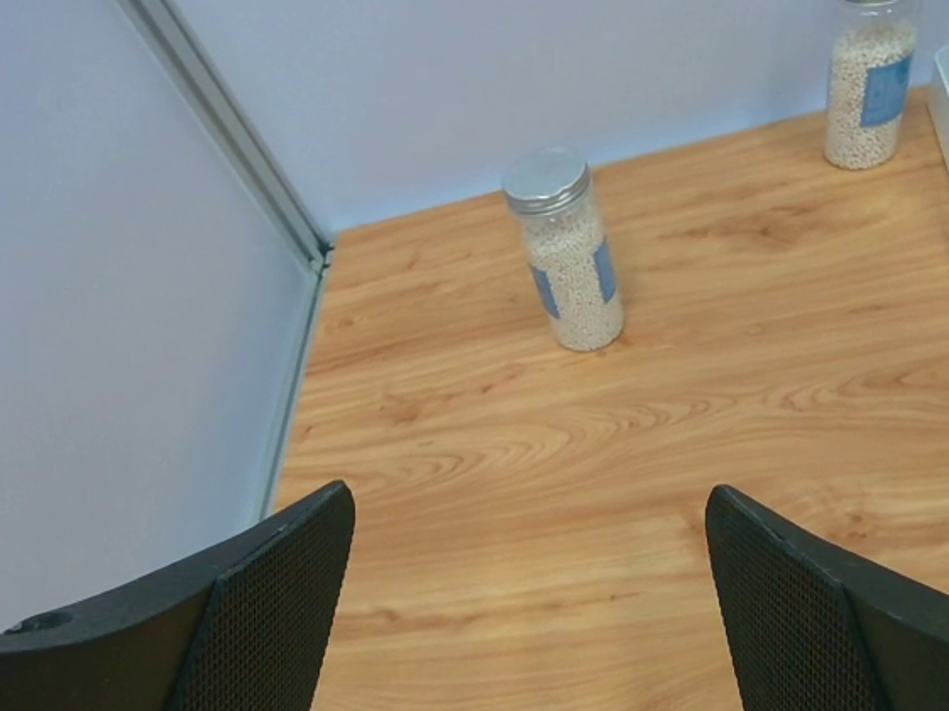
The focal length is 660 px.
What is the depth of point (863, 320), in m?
0.475
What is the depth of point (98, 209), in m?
0.477
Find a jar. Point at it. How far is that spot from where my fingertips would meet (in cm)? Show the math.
Where the fingertips would meet: at (529, 502), depth ≈ 14.9 cm
Jar: at (547, 185), depth ≈ 42.3 cm
Forward = object depth - fingertip depth = 42.3 - 14.9 = 27.4 cm
Right of the fingertips ≈ 0.9 cm
Down from the fingertips ≈ -16.5 cm
Straight-line distance = √(forward² + right² + down²) = √(27.4² + 0.9² + (-16.5)²) = 32.0 cm
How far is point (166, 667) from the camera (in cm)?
7.5
